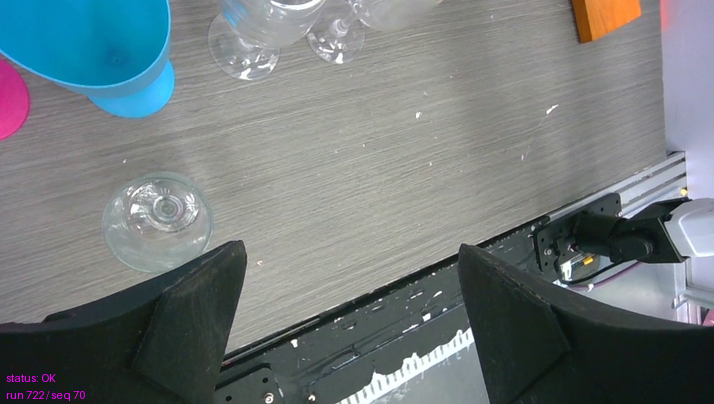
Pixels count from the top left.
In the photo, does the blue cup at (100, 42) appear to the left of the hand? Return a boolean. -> True
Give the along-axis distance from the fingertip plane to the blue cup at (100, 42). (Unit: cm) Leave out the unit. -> 17.3
